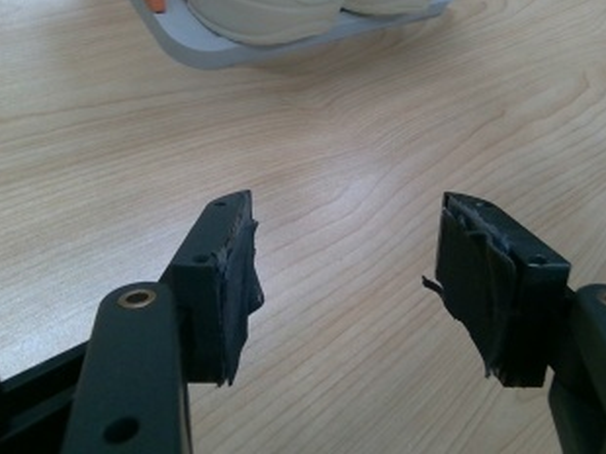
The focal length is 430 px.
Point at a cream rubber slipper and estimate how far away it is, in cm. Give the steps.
Location: (260, 14)
Edges: (196, 14), (337, 14)
Apparent size = 337 - 196 = 141 px
True size ≈ 7.4 cm
Depth = focal length · true size / apparent size = 430 · 7.4 / 141 = 22.6 cm
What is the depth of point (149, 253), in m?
0.170
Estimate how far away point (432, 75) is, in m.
0.291
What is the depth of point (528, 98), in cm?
32.0
